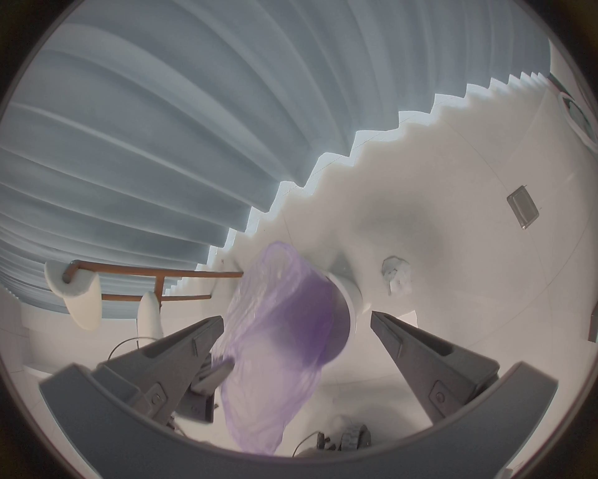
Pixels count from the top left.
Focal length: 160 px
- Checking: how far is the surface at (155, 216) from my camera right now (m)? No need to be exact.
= 0.48
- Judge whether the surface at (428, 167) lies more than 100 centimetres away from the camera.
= no
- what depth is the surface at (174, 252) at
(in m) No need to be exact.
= 0.68
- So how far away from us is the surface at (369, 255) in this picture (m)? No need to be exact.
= 0.47
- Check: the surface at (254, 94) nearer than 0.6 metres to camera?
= yes
